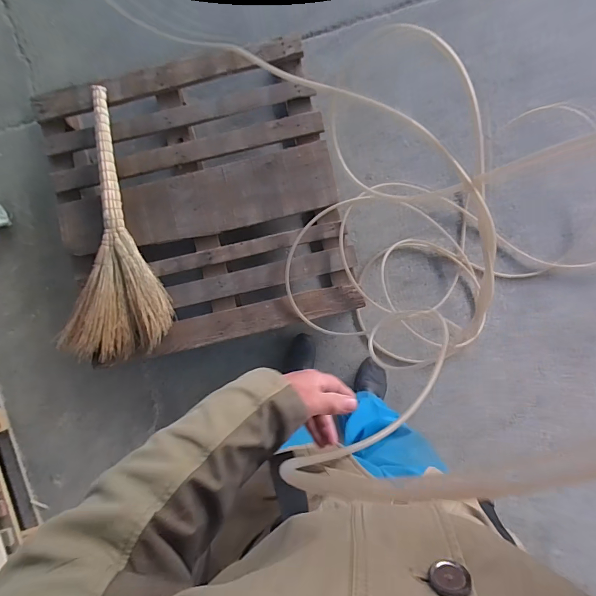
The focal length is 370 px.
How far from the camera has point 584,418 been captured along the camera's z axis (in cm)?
123.5

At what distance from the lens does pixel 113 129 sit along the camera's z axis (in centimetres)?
122.7

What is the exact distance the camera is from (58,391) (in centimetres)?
136.4

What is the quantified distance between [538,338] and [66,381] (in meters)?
1.67

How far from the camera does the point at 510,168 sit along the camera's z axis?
118.7cm

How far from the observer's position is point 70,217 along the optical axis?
1253 mm

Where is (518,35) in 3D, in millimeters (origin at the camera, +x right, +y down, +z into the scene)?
(737, -878, 1234)

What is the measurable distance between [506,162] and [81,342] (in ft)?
4.90

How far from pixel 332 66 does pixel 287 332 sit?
3.124ft

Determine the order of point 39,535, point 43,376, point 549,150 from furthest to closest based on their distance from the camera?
point 43,376
point 549,150
point 39,535

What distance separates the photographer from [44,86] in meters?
1.50

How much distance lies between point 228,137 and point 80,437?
1.16 meters

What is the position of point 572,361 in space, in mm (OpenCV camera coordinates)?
(918, 212, 1236)

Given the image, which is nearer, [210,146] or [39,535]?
[39,535]

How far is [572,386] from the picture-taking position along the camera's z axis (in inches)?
48.80

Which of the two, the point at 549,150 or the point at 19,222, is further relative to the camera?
the point at 19,222

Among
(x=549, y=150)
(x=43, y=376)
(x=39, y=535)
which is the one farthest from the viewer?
(x=43, y=376)

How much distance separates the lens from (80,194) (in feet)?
4.20

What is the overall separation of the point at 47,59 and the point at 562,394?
2323 millimetres

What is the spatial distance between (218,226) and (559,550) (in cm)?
152.2

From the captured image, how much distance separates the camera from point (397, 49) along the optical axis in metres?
1.25

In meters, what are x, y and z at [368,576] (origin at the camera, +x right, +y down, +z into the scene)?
(0.036, 0.142, 0.189)

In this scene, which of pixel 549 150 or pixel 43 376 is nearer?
pixel 549 150
